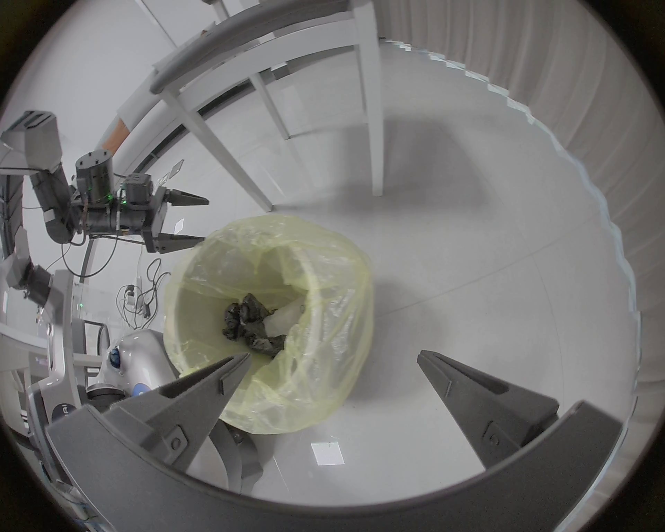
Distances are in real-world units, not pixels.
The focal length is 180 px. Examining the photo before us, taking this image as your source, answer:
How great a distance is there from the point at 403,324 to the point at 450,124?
2.367 ft

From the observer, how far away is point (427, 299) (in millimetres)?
355

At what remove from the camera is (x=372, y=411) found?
12.29 inches

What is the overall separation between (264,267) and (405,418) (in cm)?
41.0

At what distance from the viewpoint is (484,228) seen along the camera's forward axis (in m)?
0.360

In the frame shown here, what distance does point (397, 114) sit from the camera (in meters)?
0.549

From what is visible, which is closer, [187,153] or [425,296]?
[425,296]

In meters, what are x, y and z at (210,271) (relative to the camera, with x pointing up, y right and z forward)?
(-0.006, -0.179, 0.234)

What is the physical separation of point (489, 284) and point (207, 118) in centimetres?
217.1

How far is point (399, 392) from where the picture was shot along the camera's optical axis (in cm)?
31.3

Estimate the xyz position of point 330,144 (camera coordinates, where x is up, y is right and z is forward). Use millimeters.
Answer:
(431, -4, 563)

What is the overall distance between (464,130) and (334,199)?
1.876 feet

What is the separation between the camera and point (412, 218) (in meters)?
0.415

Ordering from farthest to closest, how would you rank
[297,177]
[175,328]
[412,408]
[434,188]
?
1. [297,177]
2. [434,188]
3. [412,408]
4. [175,328]

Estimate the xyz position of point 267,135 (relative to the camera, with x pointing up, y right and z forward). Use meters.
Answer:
(0.608, -0.299, 0.693)

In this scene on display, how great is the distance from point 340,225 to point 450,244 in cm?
27.5

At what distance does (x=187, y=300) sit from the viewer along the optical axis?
219mm

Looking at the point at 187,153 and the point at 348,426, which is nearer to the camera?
the point at 348,426

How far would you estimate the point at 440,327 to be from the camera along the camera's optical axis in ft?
1.087

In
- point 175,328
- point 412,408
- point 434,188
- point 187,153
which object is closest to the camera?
point 175,328

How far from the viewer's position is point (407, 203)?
1.407ft

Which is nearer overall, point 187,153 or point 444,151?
point 444,151

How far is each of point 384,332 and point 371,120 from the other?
16.31 inches
